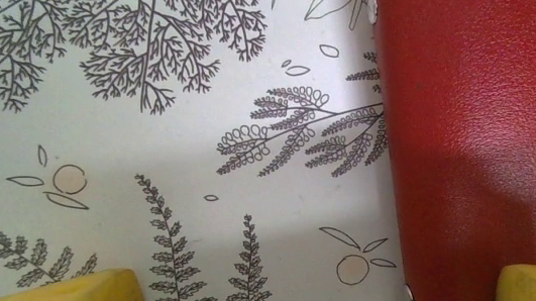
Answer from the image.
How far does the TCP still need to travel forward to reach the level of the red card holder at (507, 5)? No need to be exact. It's 22 mm.
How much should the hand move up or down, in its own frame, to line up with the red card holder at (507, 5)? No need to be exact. Target offset 60 mm up.
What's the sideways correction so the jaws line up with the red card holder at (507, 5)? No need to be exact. 39 mm right.
